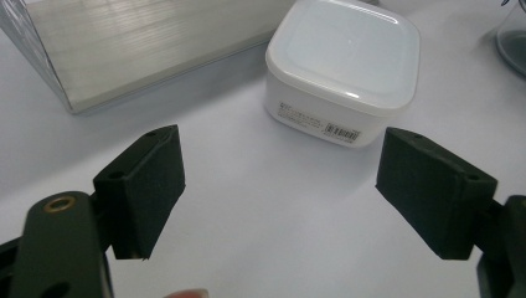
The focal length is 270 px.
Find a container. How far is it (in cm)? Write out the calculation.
Position in the image: (344, 68)
Edges: (269, 44), (413, 95)
Apparent size = sqrt((413 - 269)**2 + (95 - 44)**2) = 153 px
Physical size ~ 10.9 cm
Distance from the camera = focal length * physical size / apparent size = 270 * 10.9 / 153 = 19.2 cm
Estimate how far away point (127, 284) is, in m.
0.166
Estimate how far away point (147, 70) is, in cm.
24.2
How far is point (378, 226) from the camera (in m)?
0.204
